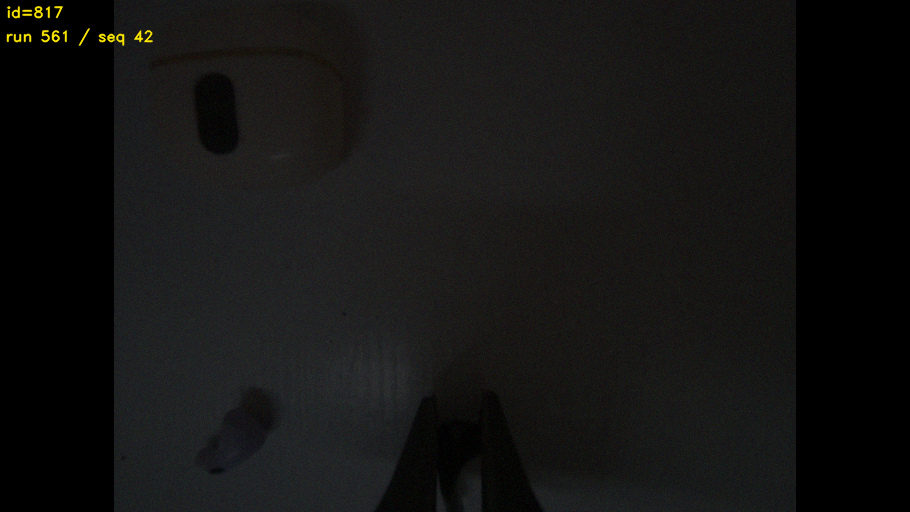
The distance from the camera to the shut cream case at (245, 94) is seven centimetres.
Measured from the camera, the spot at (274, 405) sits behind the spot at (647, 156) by two centimetres.
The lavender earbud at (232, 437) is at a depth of ten centimetres.
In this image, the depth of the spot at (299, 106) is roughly eight centimetres.
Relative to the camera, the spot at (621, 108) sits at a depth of eight centimetres.
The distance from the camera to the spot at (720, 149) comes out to eight centimetres.
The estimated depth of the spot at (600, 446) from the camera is ten centimetres.
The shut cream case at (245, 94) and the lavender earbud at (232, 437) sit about ten centimetres from each other.
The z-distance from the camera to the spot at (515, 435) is ten centimetres.
